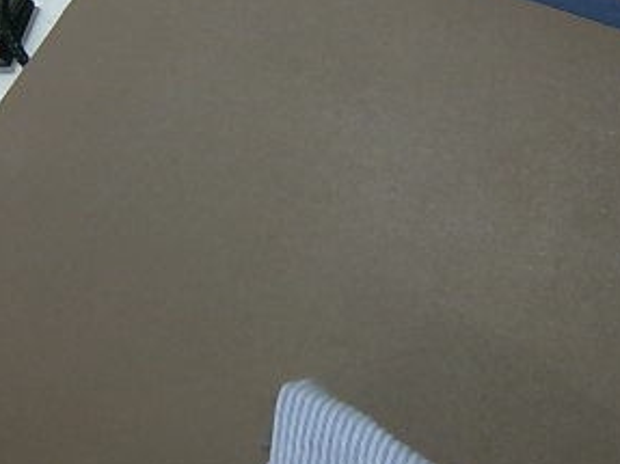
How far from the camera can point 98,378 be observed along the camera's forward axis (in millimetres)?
339

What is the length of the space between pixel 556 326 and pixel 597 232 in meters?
0.029

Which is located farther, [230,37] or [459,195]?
[230,37]

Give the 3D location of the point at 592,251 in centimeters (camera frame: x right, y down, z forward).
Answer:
(7.8, 0.6, 27.0)

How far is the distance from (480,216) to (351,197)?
0.046m

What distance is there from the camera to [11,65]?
600 mm

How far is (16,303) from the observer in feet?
1.213

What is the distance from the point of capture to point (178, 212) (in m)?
0.350

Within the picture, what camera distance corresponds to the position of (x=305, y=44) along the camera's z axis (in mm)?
350

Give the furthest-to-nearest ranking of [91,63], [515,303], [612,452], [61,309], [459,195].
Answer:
[91,63] > [61,309] > [459,195] > [515,303] > [612,452]

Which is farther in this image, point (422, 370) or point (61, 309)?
point (61, 309)

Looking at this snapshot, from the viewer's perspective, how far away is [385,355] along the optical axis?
290 millimetres

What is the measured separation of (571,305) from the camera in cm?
26.8

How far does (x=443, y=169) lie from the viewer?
0.996 ft

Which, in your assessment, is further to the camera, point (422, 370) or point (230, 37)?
point (230, 37)

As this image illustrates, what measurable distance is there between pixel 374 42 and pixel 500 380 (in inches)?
5.00

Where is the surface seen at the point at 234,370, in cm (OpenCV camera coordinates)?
(-2.3, 4.2, 31.4)

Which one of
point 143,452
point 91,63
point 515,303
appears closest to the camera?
point 515,303

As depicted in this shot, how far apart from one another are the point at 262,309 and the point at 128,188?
0.080m

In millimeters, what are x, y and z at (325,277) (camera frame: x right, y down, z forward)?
(5, 14, 310)

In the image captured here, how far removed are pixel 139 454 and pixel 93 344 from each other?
0.044 metres

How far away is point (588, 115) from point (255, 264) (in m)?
0.115

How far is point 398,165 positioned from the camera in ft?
1.026
